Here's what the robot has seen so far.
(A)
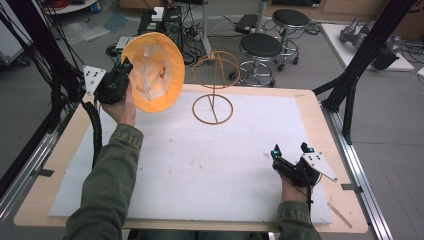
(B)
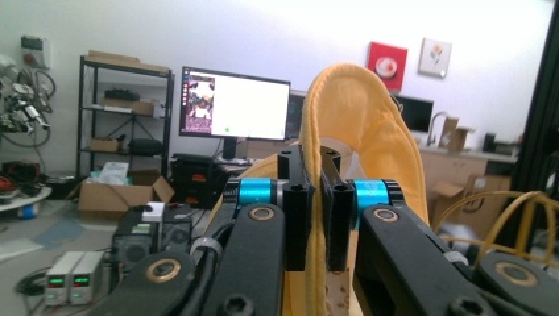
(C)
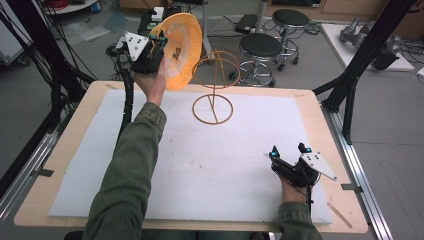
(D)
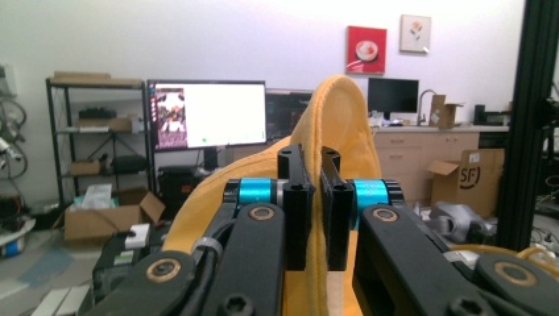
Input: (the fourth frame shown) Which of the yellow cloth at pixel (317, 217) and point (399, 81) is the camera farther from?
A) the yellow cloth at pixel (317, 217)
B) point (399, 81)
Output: B
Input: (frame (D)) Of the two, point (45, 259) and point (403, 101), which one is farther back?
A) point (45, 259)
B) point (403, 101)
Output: B
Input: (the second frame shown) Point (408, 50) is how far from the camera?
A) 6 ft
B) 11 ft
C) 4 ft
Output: B
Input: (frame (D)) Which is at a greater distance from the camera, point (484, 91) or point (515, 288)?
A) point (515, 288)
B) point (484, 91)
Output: B
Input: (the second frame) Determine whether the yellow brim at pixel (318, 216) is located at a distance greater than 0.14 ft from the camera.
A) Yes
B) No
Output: A
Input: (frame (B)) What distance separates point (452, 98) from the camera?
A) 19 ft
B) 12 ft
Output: B
